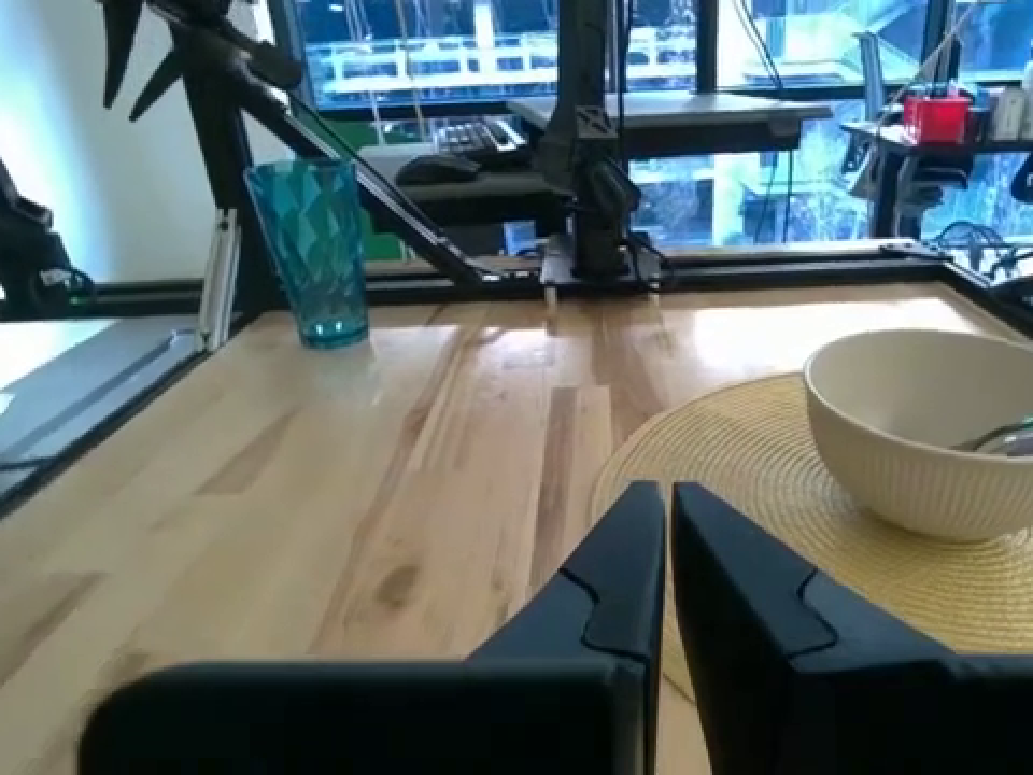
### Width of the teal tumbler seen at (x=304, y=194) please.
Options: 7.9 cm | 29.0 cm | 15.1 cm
7.9 cm

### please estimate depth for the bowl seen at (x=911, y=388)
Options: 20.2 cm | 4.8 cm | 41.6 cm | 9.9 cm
41.6 cm

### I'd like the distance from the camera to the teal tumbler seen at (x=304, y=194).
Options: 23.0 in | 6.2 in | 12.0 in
23.0 in

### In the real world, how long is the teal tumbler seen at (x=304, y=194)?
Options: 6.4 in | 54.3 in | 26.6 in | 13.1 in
6.4 in

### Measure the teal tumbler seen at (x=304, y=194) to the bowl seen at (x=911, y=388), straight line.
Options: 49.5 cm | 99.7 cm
49.5 cm

